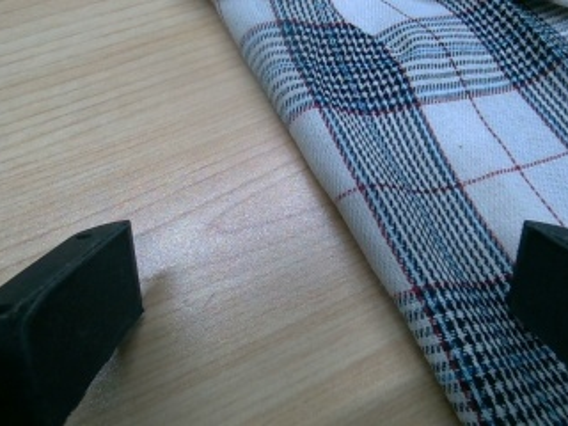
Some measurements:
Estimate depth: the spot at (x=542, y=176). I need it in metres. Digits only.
0.111

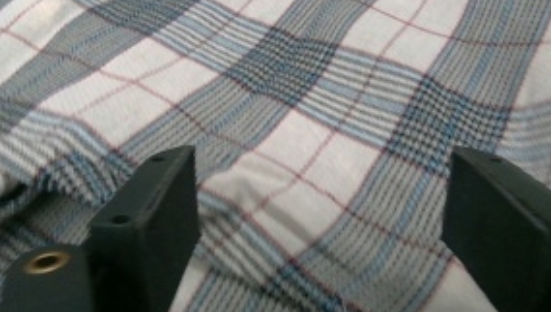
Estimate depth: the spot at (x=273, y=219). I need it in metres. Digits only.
0.140

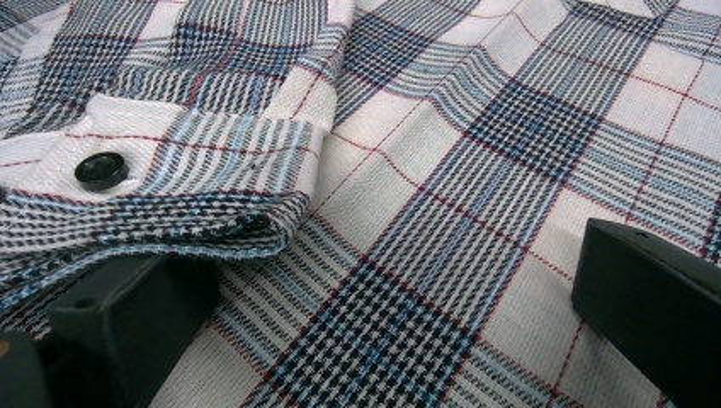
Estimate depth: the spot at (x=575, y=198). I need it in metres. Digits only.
0.110

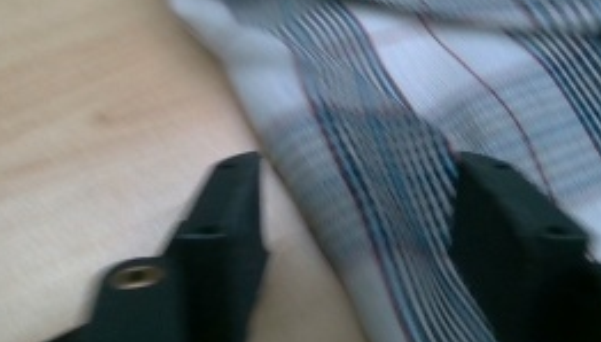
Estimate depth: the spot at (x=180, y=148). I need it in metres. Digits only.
0.130

